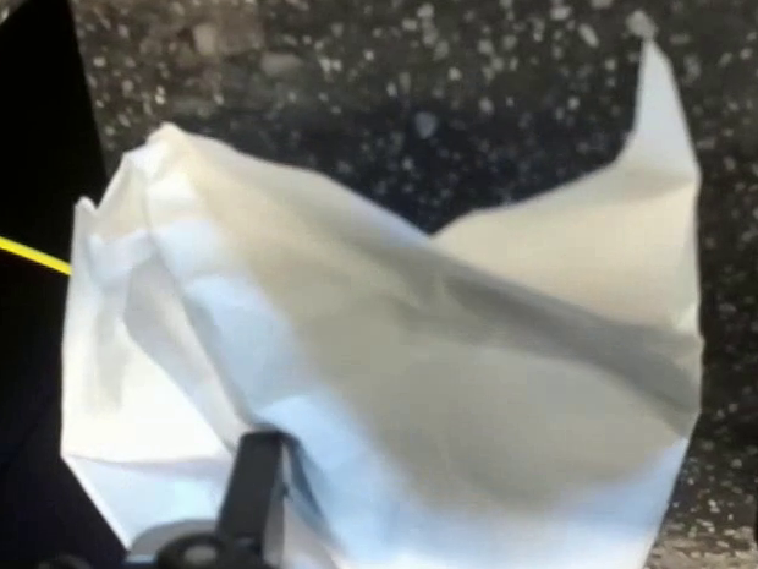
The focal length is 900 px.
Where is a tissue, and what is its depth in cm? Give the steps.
Pixel: (449, 373)
Edges: (63, 370), (702, 356)
Span in pixels = sqrt((702 - 63)^2 + (370 - 356)^2) = 639 px
Real span ≈ 11.1 cm
Depth = focal length * real span / span in pixels = 900 * 11.1 / 639 = 15.6 cm
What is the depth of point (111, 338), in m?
0.16
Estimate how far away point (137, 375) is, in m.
0.16
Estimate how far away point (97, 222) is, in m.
0.16
